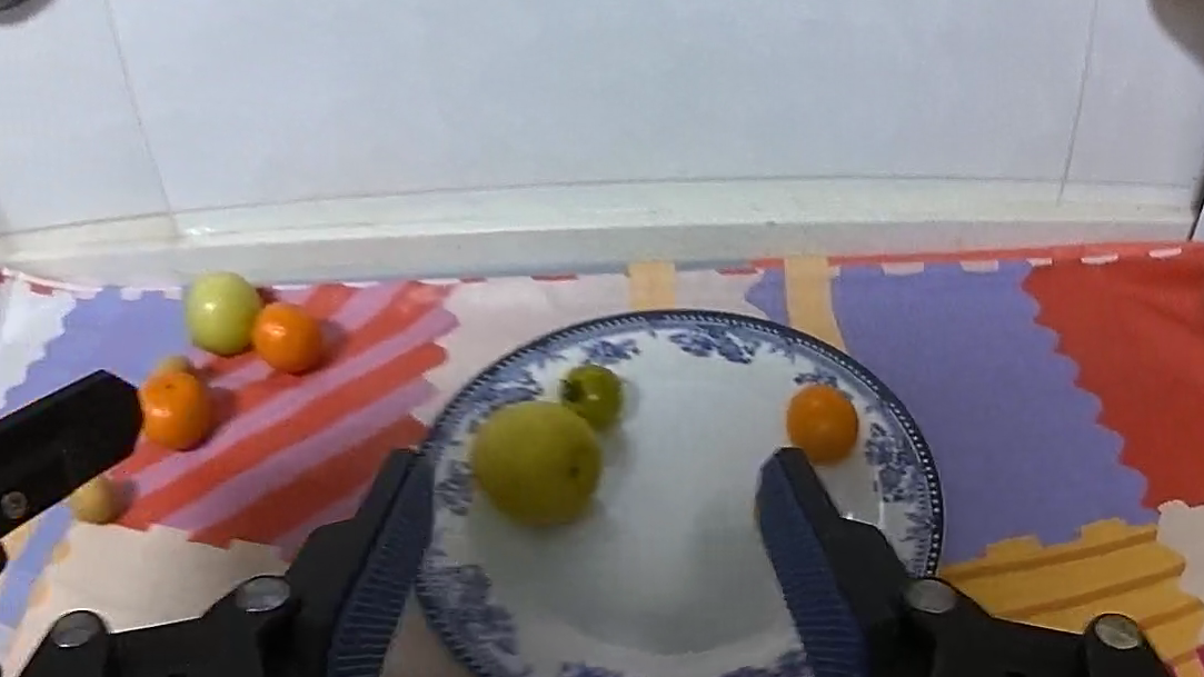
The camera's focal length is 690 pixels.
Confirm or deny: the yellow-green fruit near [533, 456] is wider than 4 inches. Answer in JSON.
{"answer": false}
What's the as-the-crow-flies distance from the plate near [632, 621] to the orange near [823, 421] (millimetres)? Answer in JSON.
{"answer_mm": 111}
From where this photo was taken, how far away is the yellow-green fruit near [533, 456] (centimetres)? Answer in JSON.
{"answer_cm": 24.2}
